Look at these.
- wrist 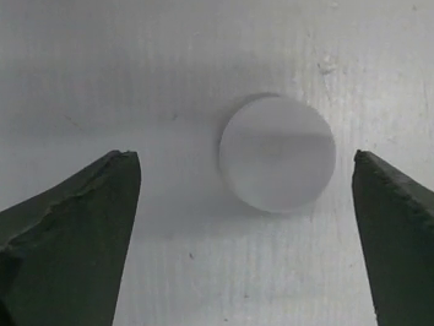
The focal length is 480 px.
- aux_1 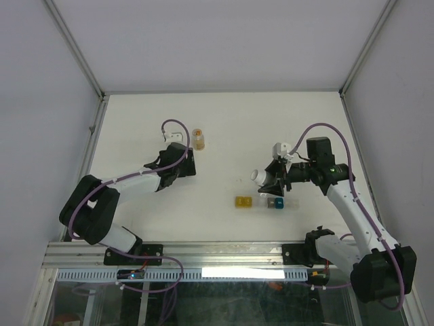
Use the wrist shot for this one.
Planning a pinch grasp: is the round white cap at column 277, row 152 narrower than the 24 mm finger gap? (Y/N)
N
